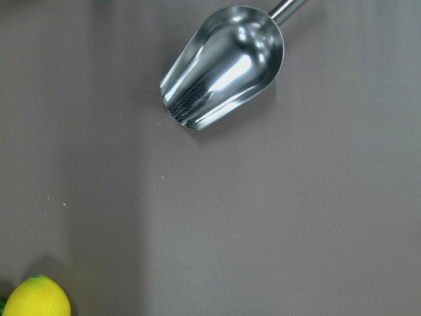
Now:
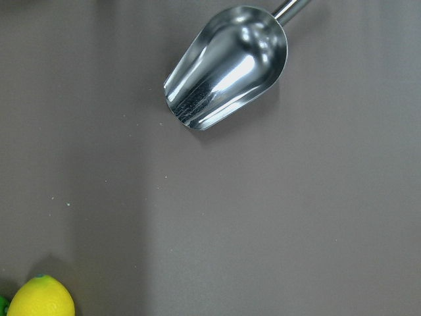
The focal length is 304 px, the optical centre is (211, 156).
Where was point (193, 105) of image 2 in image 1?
[189, 104]
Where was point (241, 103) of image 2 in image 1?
[238, 103]
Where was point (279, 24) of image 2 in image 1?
[276, 23]
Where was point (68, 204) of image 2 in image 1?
[64, 204]
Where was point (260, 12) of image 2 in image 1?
[256, 11]
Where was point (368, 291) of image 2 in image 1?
[364, 291]
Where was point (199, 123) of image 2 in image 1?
[196, 123]
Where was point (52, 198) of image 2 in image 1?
[48, 198]
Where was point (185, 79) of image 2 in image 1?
[181, 79]
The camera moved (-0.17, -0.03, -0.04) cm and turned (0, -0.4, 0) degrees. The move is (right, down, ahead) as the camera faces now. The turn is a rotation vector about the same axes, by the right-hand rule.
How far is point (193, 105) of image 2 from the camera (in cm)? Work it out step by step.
Match in image 1: (189, 104)
Lens distortion: small
With the camera's turn undone = (189, 104) rotated by (0, 0.4, 0) degrees = (191, 104)
Disparity in x = 191 - 193 = -2 px, too small to triangulate
Estimated depth ≈ 34.7 cm
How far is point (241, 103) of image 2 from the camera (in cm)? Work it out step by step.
Match in image 1: (238, 103)
Lens distortion: small
With the camera's turn undone = (238, 103) rotated by (0, 0.4, 0) degrees = (240, 103)
Disparity in x = 240 - 241 = -1 px, too small to triangulate
Estimated depth ≈ 33.6 cm
